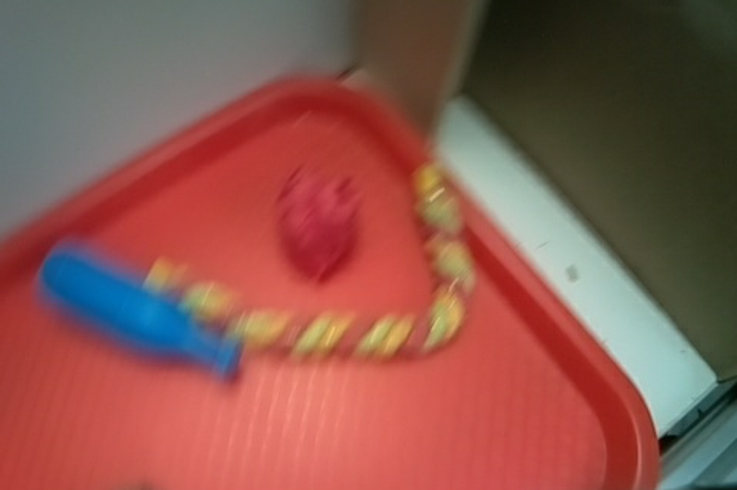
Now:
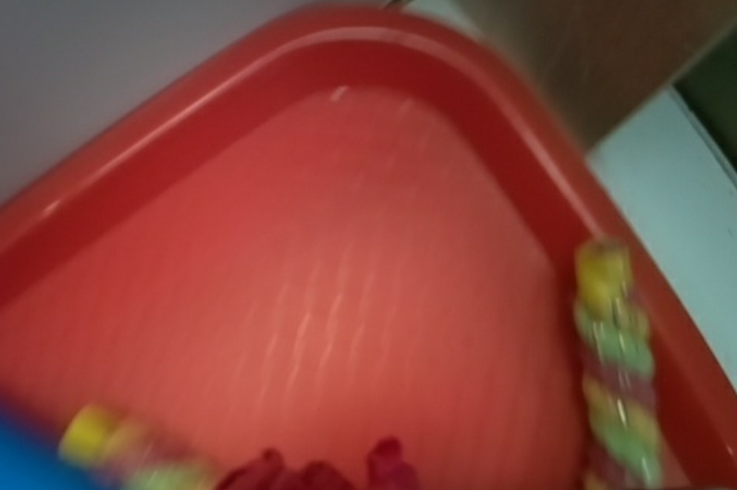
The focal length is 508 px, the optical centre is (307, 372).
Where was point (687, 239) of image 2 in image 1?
[483, 184]
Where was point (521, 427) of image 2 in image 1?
[397, 281]
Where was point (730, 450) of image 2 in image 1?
[511, 269]
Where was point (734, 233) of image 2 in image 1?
[511, 179]
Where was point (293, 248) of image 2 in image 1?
[262, 197]
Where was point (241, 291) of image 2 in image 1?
[233, 220]
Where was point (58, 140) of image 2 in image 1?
[135, 139]
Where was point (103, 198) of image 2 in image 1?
[155, 172]
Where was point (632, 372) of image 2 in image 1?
[445, 231]
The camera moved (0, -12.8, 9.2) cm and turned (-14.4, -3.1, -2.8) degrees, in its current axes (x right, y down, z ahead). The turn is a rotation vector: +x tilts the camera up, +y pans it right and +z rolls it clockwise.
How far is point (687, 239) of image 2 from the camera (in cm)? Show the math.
Same point in image 1: (483, 184)
Lens distortion: too large to triangulate
Estimated depth: about 15.6 cm
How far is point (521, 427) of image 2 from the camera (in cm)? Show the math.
Same point in image 1: (397, 281)
Lens distortion: small
Without the rotation = (397, 281) rotated by (14.4, 3.1, 2.8) degrees = (442, 144)
Disparity in y = 144 - 427 = -283 px
Pixels from centre = 144 - 372 = -228 px
Depth = (focal length * move down - pixels from centre * move ahead) / disparity = (508 * (-12.8) - (-228) * 9.2) / (-283) = (-6502.4 - (-2097.6)) / (-283) = -4404.8 / (-283) = 15.6 cm
